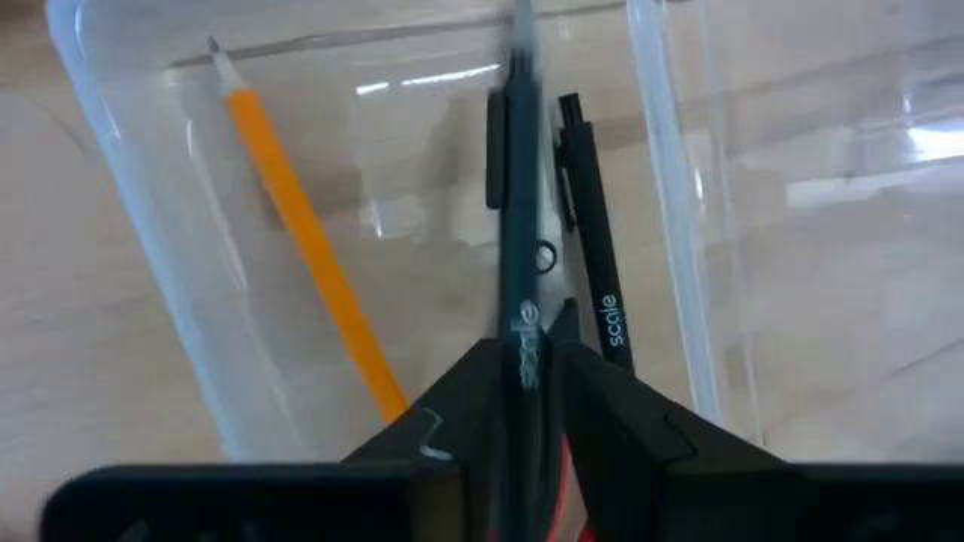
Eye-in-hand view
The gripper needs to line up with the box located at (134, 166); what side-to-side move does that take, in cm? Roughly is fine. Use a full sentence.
To line the gripper up with the box located at (134, 166), it needs to move 10 cm to the left.
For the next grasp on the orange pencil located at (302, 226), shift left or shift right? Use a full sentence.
To line up with the orange pencil located at (302, 226), the gripper must shift left.
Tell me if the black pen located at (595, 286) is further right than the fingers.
Yes.
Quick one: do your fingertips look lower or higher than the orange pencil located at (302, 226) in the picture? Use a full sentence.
In the picture, the fingertips appear lower than the orange pencil located at (302, 226).
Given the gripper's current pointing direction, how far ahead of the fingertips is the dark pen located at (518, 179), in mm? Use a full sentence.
Only counting the approach direction, the dark pen located at (518, 179) is forward of the fingertip plane by 42 mm.
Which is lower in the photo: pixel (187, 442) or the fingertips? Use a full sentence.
In the photo, pixel (187, 442) appears lower than the fingertips.
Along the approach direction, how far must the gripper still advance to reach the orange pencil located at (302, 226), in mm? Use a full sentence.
The fingertips would draw even with the orange pencil located at (302, 226) after a forward move of 38 mm.
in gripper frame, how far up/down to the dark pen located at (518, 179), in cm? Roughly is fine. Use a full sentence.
In the tool frame, the vertical correction needed to align with the dark pen located at (518, 179) is 3 cm up.
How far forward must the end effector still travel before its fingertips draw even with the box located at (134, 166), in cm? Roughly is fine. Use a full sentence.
Moving straight along its axis, the tool tip reaches the level of the box located at (134, 166) after 3 cm.
